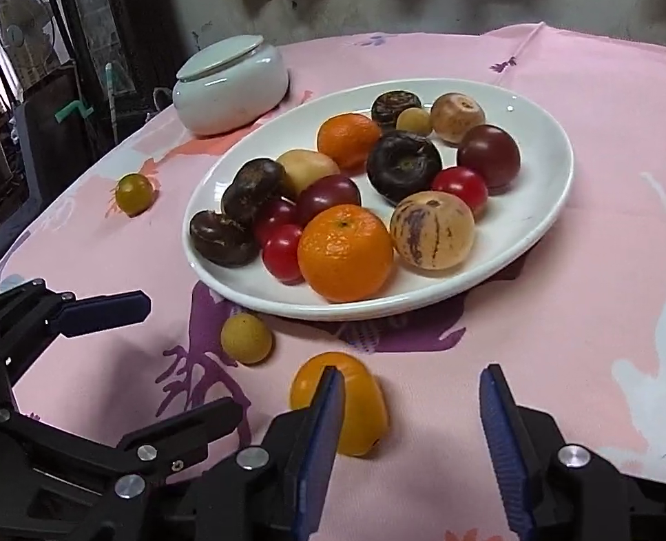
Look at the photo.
Operator: Compare the depth of the point at column 380, row 120 and the point at column 345, row 472; which is closer to the camera?
Robot: The point at column 345, row 472.
Operator: Tell me the distance from the camera to the point at column 540, row 428.
Robot: 84 mm.
Operator: Checking: how far is the point at column 167, row 497 from my camera right now?
Robot: 77 mm.
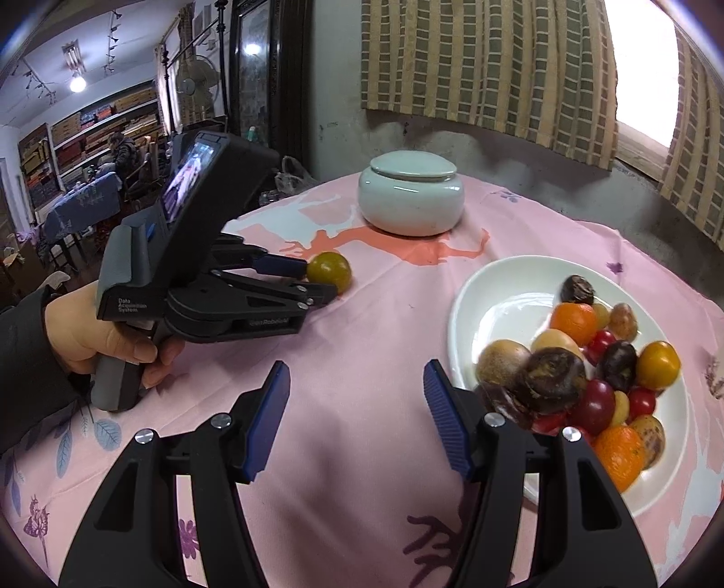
Operator: Compare the depth of the point at column 389, row 206 and the point at column 292, row 466; which is closer to the camera?
Robot: The point at column 292, row 466.
Operator: Tell me the distance from the camera to the point at column 269, row 295.
Robot: 168 mm.
Operator: Checking: how far is the point at column 561, row 408 from my camera right now?
Robot: 110 mm.
